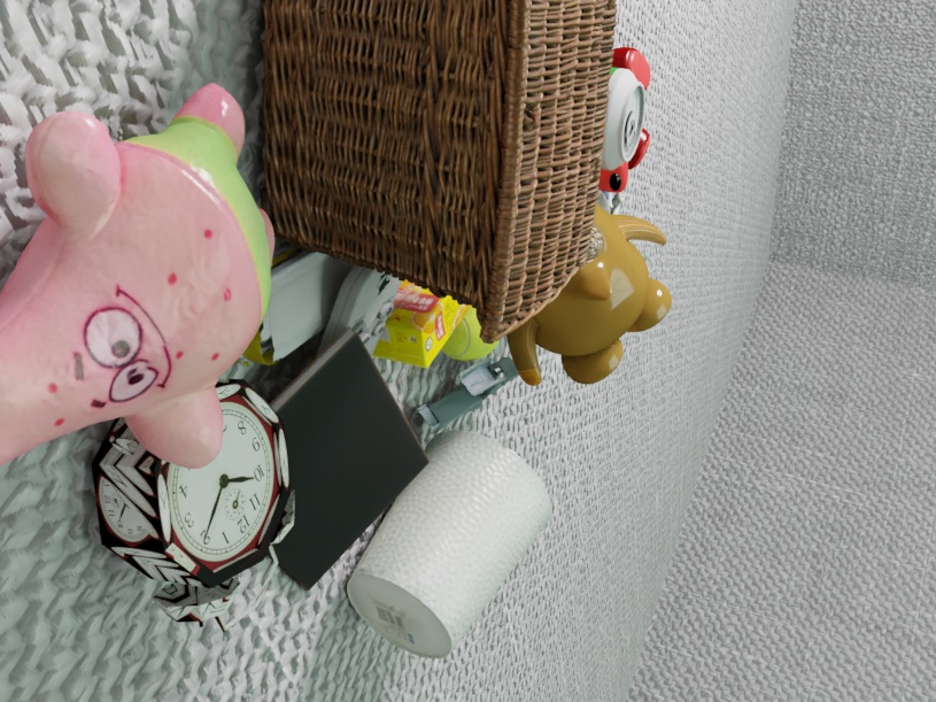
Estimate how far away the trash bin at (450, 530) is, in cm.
93.4
